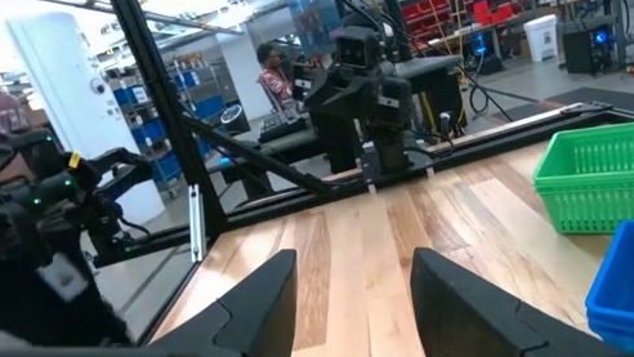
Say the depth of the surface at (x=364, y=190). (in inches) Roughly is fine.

31 inches

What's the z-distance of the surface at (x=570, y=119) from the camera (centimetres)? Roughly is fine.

76 centimetres

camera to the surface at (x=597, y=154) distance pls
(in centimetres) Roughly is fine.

52 centimetres

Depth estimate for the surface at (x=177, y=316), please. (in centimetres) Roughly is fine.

54 centimetres

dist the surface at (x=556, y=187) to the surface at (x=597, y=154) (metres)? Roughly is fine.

0.15 metres

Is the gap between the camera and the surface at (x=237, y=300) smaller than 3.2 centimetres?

no

